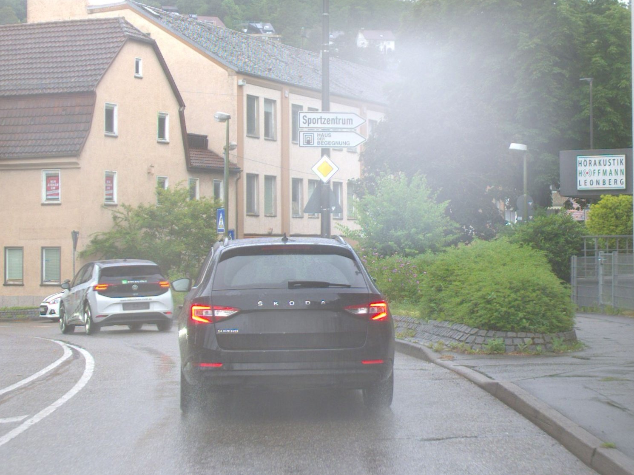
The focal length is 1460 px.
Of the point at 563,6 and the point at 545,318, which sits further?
the point at 563,6

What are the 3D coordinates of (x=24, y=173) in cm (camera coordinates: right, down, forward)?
(-1171, -252, 5812)

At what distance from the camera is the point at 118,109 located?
191 feet

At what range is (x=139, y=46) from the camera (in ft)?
195

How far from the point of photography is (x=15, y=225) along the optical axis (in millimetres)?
58203

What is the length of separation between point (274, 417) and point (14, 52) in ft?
173

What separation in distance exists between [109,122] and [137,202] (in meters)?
3.34

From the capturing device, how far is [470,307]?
18654 millimetres

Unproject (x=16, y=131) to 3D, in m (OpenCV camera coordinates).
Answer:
(-12.10, -4.23, 58.53)

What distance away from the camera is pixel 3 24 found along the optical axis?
63461mm

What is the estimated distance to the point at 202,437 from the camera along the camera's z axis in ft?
35.4

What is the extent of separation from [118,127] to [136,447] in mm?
48465

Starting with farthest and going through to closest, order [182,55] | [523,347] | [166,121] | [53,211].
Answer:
[182,55], [166,121], [53,211], [523,347]

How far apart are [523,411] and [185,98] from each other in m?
51.5

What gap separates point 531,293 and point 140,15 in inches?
2163

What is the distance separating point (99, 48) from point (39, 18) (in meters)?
14.7

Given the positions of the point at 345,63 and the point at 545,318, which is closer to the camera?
the point at 545,318

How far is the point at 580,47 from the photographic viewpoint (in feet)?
203

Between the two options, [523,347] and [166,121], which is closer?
[523,347]

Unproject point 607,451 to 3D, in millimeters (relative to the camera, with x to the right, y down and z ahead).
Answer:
(1828, 1339, 9181)

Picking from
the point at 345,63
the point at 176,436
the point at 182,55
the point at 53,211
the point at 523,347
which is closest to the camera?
the point at 176,436

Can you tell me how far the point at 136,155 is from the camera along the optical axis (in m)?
59.3

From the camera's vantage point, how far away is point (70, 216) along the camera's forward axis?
187 ft
